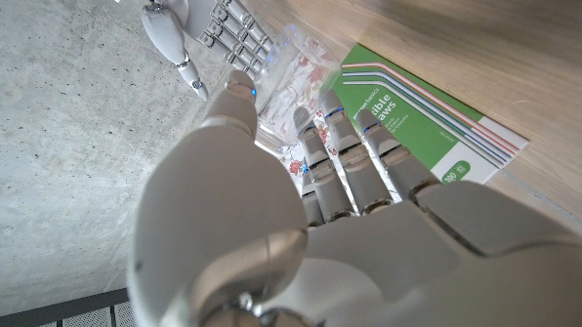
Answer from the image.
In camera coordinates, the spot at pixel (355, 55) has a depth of 27.5 cm.
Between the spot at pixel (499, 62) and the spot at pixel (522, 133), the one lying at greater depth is the spot at pixel (522, 133).
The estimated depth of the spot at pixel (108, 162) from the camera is 78.8 cm.
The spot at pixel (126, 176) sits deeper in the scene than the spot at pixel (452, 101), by 65.4 cm.
